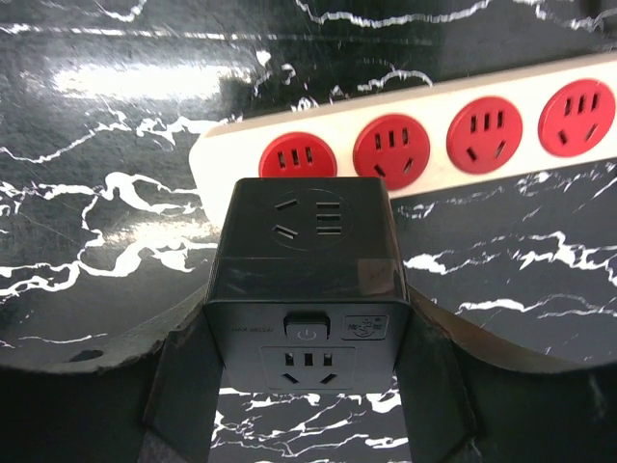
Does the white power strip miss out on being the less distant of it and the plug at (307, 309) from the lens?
yes
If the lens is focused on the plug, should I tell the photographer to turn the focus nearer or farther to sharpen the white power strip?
farther
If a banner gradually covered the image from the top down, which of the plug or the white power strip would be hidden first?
the white power strip
